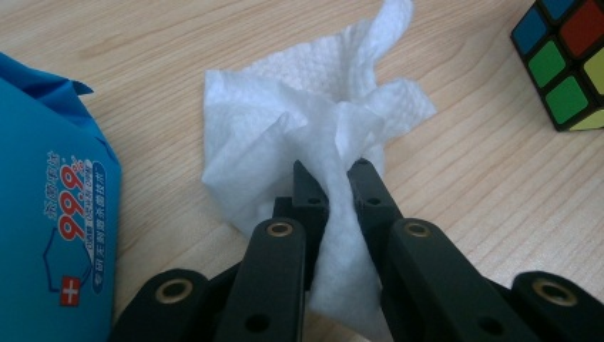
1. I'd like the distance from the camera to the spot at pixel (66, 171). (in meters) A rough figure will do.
Its depth is about 0.08 m.
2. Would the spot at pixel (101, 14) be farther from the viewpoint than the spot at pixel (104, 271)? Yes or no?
yes
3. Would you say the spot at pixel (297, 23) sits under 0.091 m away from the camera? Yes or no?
no
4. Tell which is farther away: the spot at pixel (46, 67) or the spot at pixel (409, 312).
That would be the spot at pixel (46, 67).
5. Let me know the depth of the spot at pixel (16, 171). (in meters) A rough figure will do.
0.07 m or so.
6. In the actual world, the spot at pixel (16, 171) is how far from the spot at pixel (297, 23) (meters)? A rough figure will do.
Roughly 0.12 m in a straight line.
